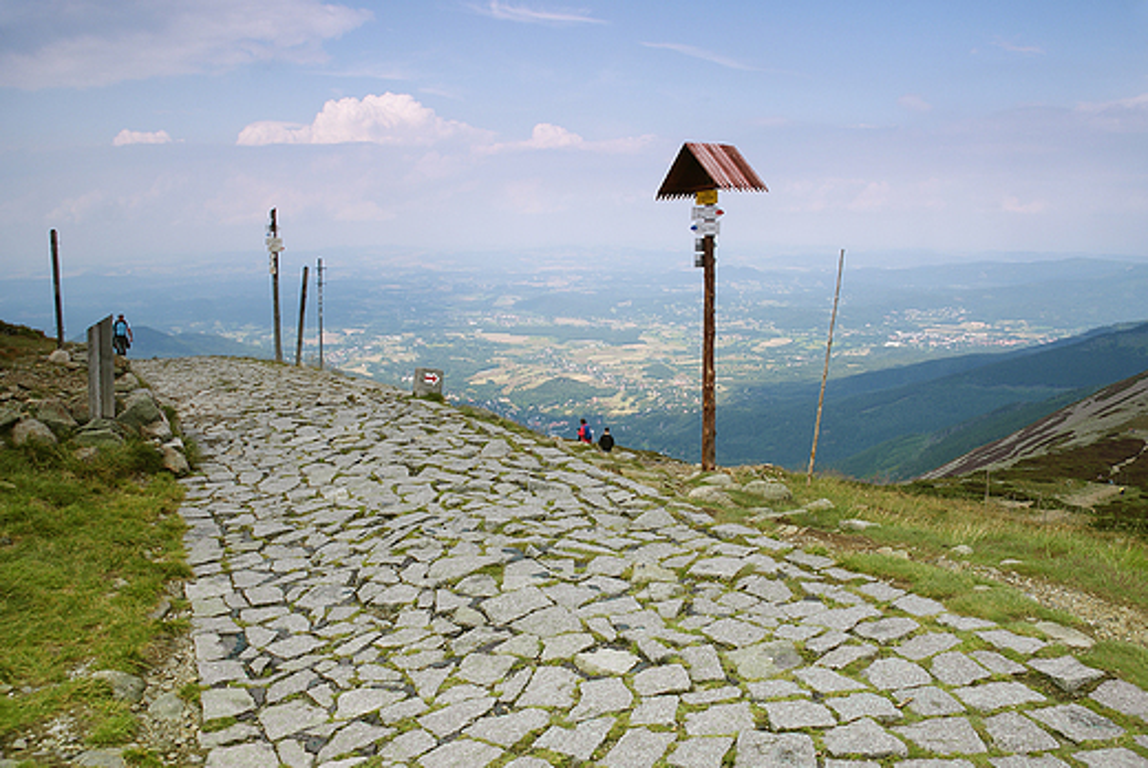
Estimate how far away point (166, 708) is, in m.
4.637
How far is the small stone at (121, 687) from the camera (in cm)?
473.4
